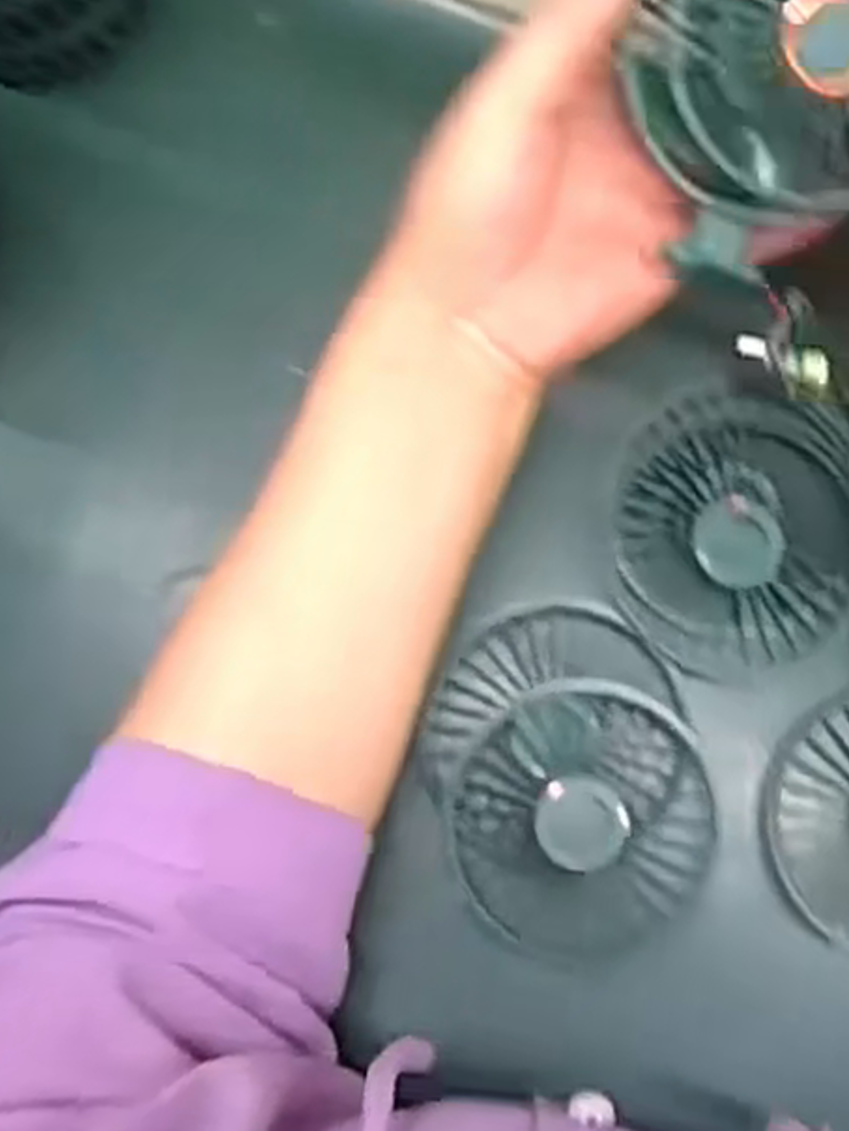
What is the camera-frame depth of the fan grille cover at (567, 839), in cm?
46.3
